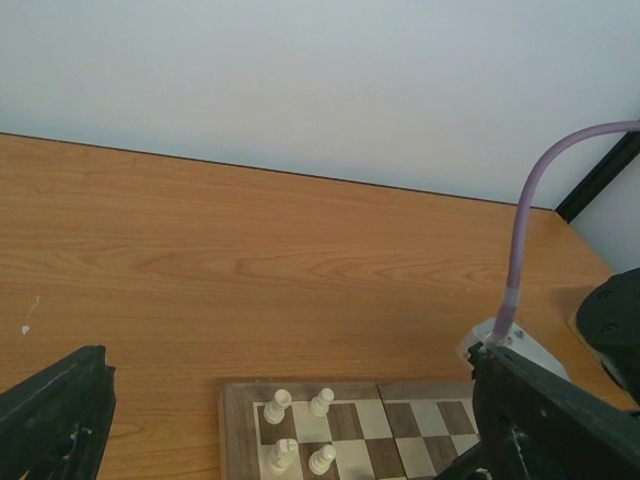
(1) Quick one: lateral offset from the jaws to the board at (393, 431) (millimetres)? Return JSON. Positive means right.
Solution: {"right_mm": 87}
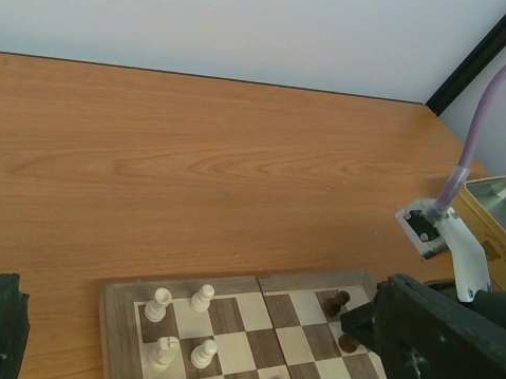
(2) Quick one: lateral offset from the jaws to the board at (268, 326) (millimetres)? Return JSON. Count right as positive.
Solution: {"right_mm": 60}
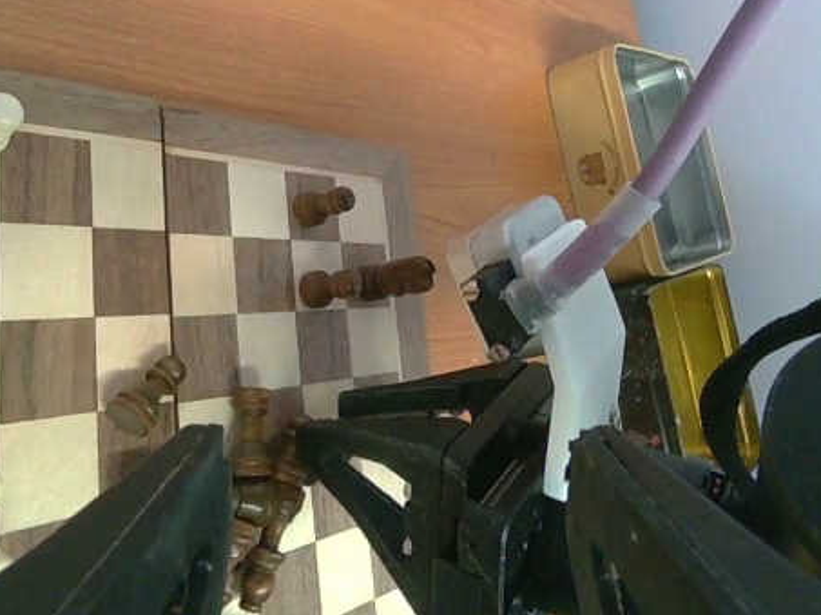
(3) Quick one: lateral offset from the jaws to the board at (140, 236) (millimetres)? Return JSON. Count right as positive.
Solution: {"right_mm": -93}
